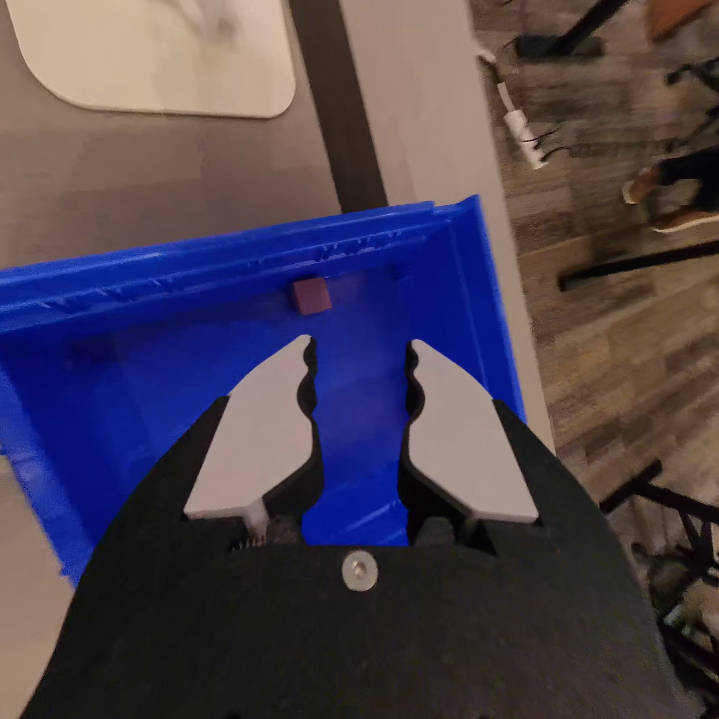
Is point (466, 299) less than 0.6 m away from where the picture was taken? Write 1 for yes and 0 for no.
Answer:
1
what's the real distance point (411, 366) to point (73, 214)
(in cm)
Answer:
24.7 cm
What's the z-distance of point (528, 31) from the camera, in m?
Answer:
1.340 m
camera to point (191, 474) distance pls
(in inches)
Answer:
2.7 in
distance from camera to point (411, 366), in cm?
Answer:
11.9 cm
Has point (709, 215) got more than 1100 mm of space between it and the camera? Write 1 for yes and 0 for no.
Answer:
1
